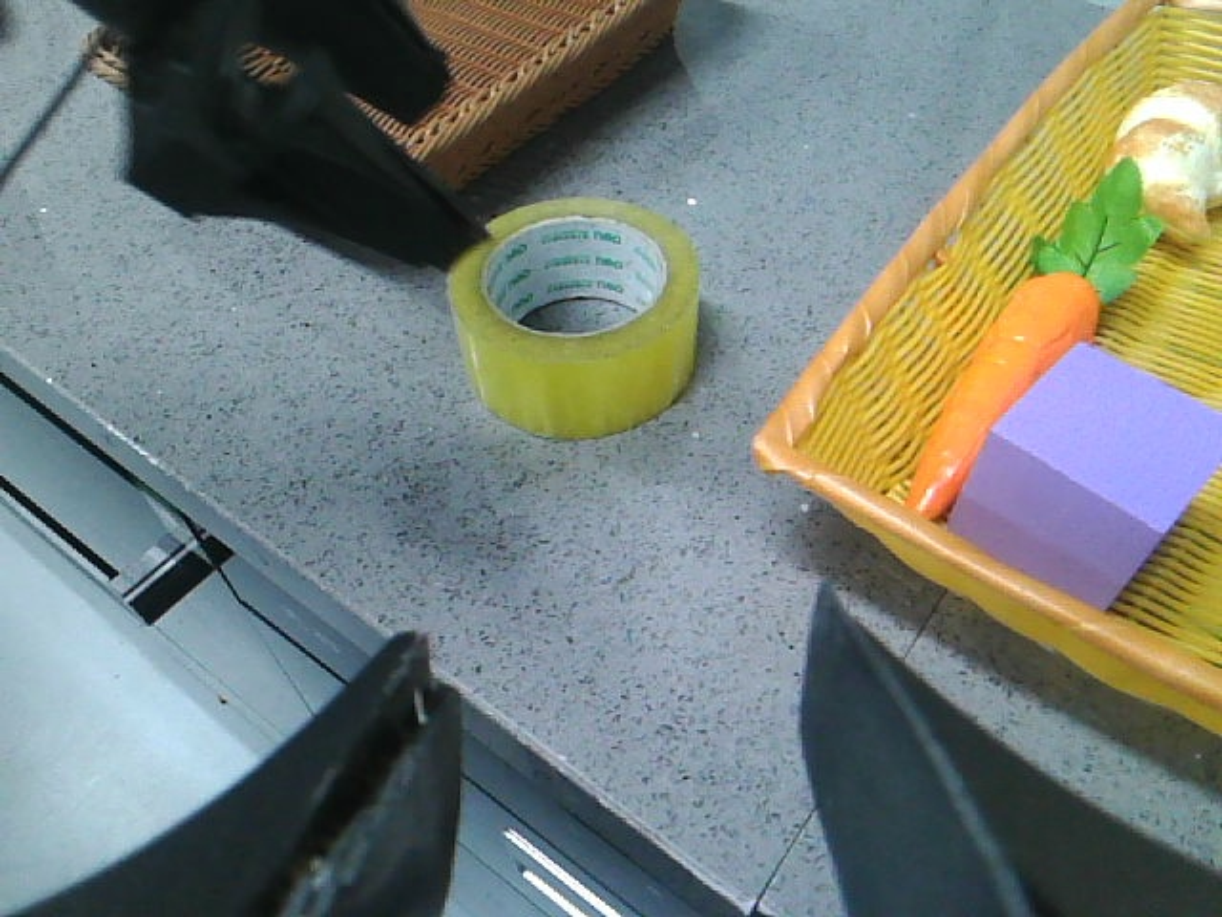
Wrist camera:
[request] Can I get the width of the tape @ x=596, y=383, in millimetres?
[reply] 102 millimetres
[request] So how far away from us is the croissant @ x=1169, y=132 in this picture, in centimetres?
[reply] 43.8 centimetres
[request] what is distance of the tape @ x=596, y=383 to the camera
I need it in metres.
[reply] 0.388 metres
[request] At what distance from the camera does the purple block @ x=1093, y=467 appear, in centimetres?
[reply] 30.3 centimetres
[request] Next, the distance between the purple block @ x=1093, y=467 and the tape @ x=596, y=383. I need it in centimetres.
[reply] 18.3 centimetres
